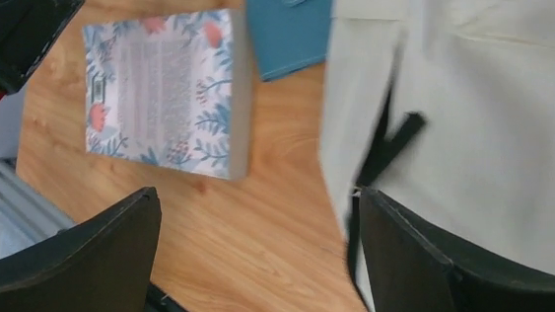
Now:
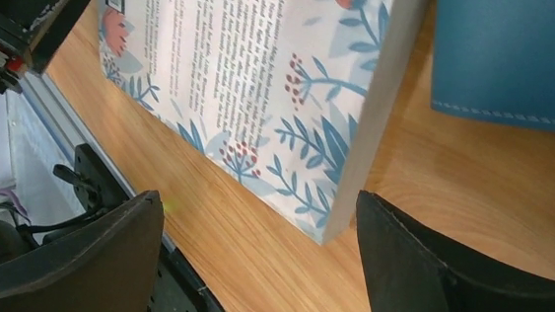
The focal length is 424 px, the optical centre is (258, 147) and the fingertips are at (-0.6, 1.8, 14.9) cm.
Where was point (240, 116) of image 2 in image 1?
[177, 127]
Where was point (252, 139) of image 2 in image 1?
[184, 137]
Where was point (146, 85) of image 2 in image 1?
[119, 141]
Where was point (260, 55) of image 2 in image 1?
[183, 88]
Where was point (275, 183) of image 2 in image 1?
[199, 155]
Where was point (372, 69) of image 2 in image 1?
[231, 69]
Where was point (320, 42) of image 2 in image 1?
[208, 68]
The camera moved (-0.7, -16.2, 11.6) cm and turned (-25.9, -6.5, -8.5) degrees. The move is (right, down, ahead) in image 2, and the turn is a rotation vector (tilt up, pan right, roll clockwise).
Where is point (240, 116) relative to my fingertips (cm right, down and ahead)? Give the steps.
Match in image 1: (177, 127)
Lens distortion: small
Corrected for the turn = (177, 127) rotated by (25.9, 6.5, 8.5) degrees = (239, -92)
Shift in y = -92 - 116 = -208 px
Pixels from centre = -92 - 147 = -239 px
Depth = (focal length * move down - pixels from centre * move ahead) / shift = (424 * (-16.2) - (-239) * 11.6) / (-208) = (-6868.8 - (-2772.4)) / (-208) = -4096.4 / (-208) = 19.7 cm
Right of the camera = (x - centre x) * depth / focal length = (240 - 258) * 19.7 / 424 = -0.8 cm
Down from the camera = (y - centre y) * depth / focal length = (116 - 147) * 19.7 / 424 = -1.4 cm
Offset = (right, down, depth) - fingertips = (-0.8, -1.4, 19.7) - (-0.6, 1.8, 14.9) = (-0.2, -3.2, 4.8) cm
If I closed now, would that point be between the fingertips? no
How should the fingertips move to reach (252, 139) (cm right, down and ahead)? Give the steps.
Match in image 1: (184, 137)
Lens distortion: small
Corrected for the turn = (184, 137) rotated by (25.9, 6.5, 8.5) degrees = (245, -78)
Shift in y = -78 - 139 = -217 px
Pixels from centre = -78 - 147 = -225 px
Depth = (focal length * move down - pixels from centre * move ahead) / shift = (424 * (-16.2) - (-225) * 11.6) / (-217) = (-6868.8 - (-2610)) / (-217) = -4258.8 / (-217) = 19.6 cm
Right of the camera = (x - centre x) * depth / focal length = (252 - 258) * 19.6 / 424 = -0.3 cm
Down from the camera = (y - centre y) * depth / focal length = (139 - 147) * 19.6 / 424 = -0.4 cm
Offset = (right, down, depth) - fingertips = (-0.3, -0.4, 19.6) - (-0.6, 1.8, 14.9) = (0.3, -2.2, 4.7) cm
If I closed now, would that point be between the fingertips? no
